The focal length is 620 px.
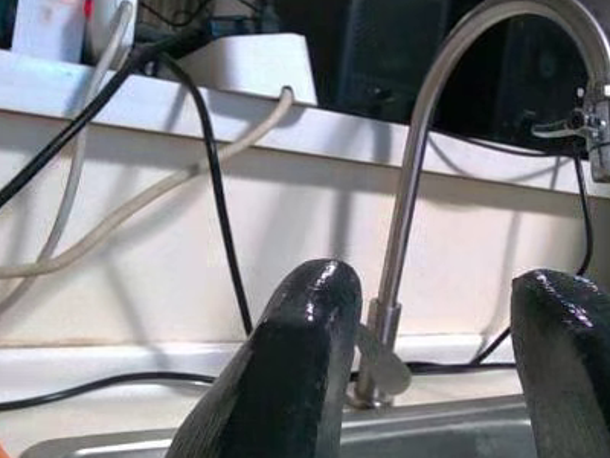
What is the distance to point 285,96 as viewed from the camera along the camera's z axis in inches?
17.56

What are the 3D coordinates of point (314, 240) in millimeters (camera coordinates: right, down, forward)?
(10, 11, 553)

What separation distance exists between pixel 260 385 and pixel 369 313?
46.9 centimetres

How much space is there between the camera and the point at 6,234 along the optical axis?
0.451m

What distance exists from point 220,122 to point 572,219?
1.427 feet

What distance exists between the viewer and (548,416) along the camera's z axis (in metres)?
0.080

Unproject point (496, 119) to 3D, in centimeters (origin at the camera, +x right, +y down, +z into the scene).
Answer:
(20.2, -11.5, 63.8)

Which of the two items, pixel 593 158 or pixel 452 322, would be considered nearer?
pixel 593 158

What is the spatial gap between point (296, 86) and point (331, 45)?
18.1 centimetres

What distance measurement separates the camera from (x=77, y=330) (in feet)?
1.610

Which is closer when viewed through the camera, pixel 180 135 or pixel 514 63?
pixel 180 135

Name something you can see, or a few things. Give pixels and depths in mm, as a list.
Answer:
- faucet (500, 12): 414 mm

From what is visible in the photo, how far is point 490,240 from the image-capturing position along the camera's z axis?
640mm

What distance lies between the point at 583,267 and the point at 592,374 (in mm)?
683

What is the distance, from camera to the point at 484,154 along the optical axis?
570mm

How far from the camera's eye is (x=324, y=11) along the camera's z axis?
64.0 centimetres

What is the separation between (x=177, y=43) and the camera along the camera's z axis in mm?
480

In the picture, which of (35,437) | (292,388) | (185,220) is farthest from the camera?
(185,220)
